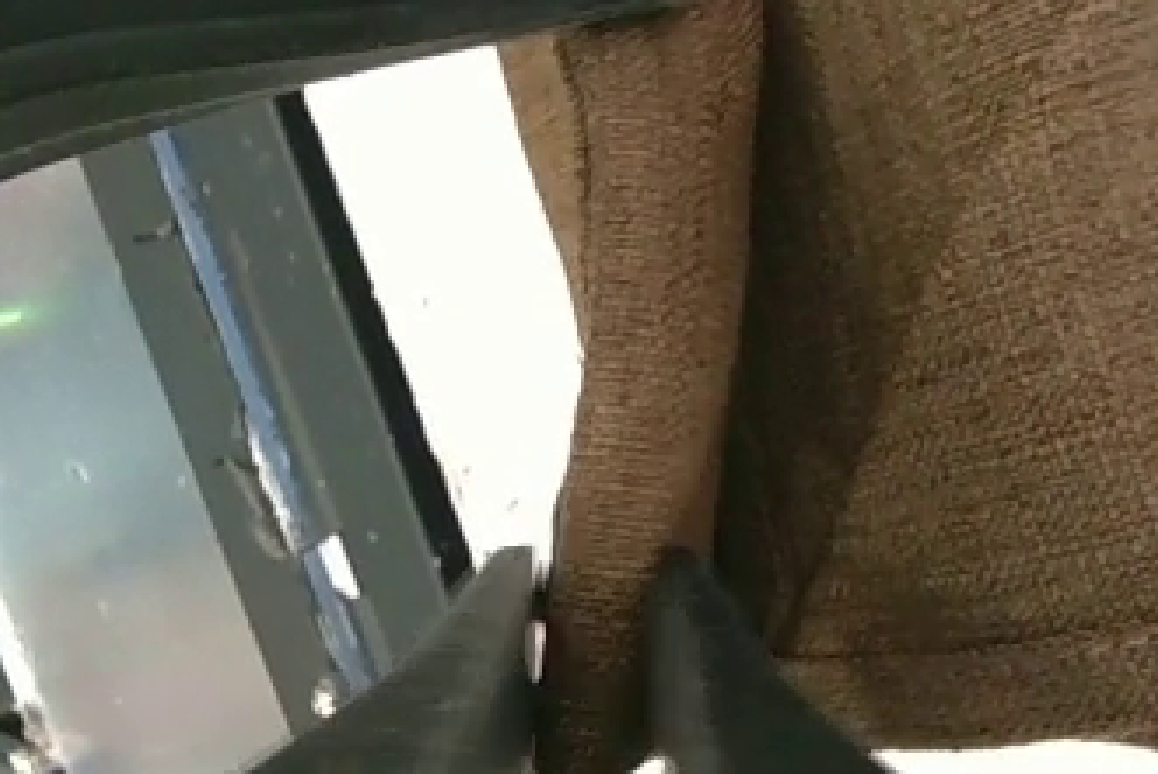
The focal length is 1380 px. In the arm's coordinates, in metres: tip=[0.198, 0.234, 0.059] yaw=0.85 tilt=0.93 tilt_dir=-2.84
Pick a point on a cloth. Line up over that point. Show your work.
Cloth: at (935, 358)
Going straight down, the gripper lands at: (757, 504)
Offset right in the picture ≈ 0.022 m
Offset up in the picture ≈ 0.026 m
Picture right, in the arm's axes = (cos(yaw), sin(yaw)) = (cos(0.85), sin(0.85)) = (0.660, 0.751)
Picture up, in the arm's axes = (-sin(yaw), cos(yaw)) = (-0.751, 0.660)
Move = offset right · picture right + offset up · picture up = 0.022 · (0.660, 0.751) + 0.026 · (-0.751, 0.660) = (-0.005, 0.034) m
Target = tip + move = (0.198, 0.234) + (-0.005, 0.034) = (0.193, 0.268) m
Distance to move = √((-0.005)² + 0.034²) = 0.034 m
Already lined up (within 0.02 m)? 0.034 ≥ 0.02, so no
